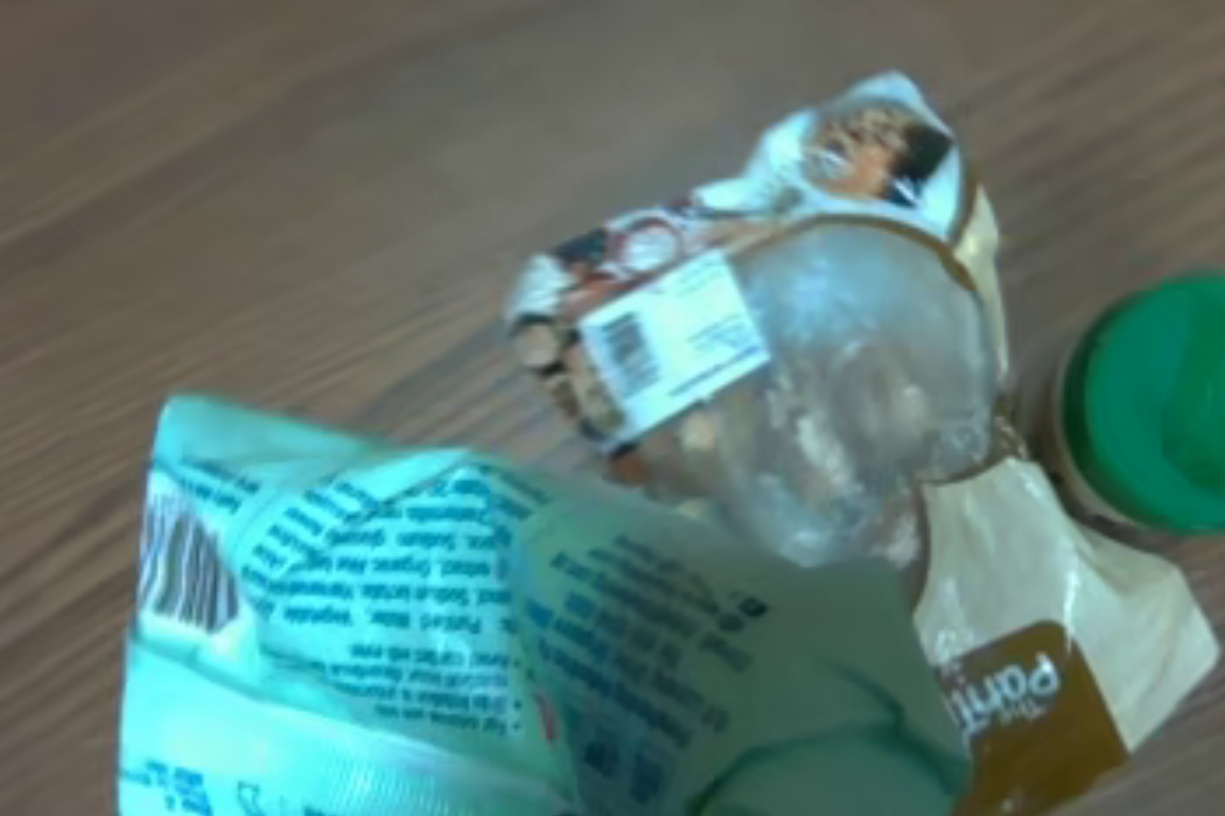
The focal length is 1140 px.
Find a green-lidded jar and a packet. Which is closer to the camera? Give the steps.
Green-lidded jar: at (1184, 422), depth: about 27.2 cm
Packet: at (757, 330), depth: about 32.3 cm
Compare the depths: 27.2 < 32.3
Closer to the camera: green-lidded jar
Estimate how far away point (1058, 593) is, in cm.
30.7
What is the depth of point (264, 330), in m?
0.372
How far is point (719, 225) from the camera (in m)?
0.325
